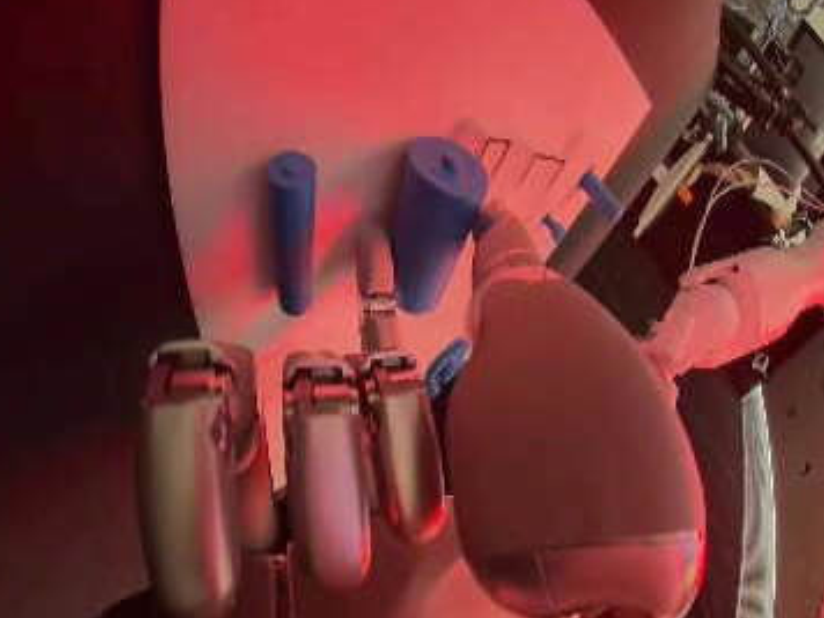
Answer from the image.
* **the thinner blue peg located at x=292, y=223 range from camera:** 0.084 m
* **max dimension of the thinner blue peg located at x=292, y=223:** 0.050 m
